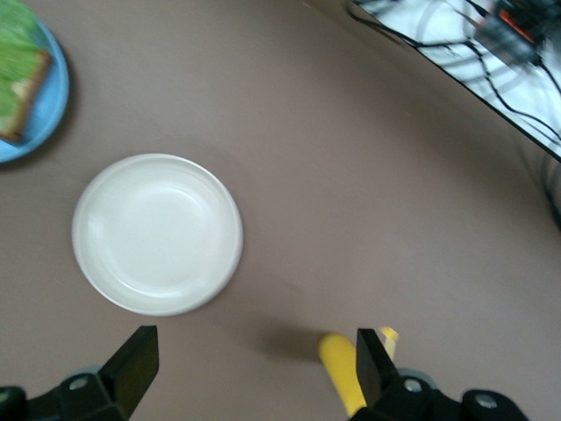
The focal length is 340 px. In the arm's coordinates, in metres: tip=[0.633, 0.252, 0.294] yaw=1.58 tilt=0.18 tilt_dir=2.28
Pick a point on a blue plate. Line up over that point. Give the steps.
Blue plate: pixel (51, 98)
Spot straight below the gripper: (242, 257)
Gap right in the image ~ -0.230 m
Gap up in the image ~ 0.202 m
Image right, in the arm's axes = (cos(yaw), sin(yaw)) = (cos(1.58), sin(1.58)) = (-0.009, 1.000)
Image up, in the arm's axes = (-sin(yaw), cos(yaw)) = (-1.000, -0.009)
Move = gap right * image right + gap up * image up = -0.230 * (-0.009, 1.000) + 0.202 * (-1.000, -0.009) = (-0.200, -0.232) m
New position = tip + move = (0.633, 0.252) + (-0.200, -0.232) = (0.433, 0.020) m
Length of the move = sqrt((-0.200)**2 + (-0.232)**2) = 0.306 m
Already lined up (within 0.02 m)? 0.306 >= 0.02, so no
